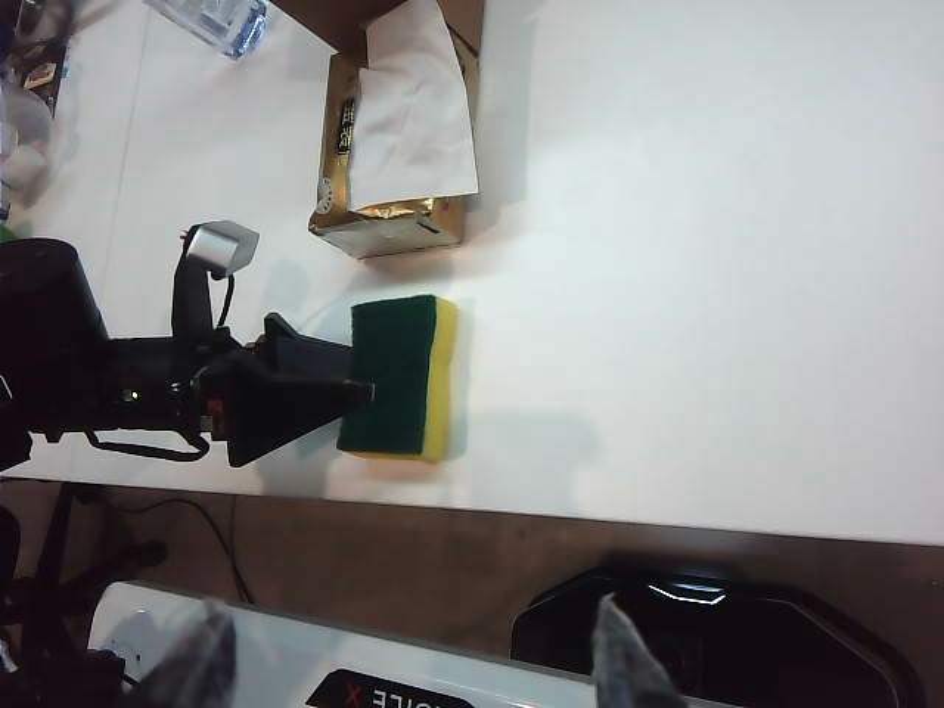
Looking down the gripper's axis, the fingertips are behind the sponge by twelve inches.
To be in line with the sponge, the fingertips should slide two inches to the left.
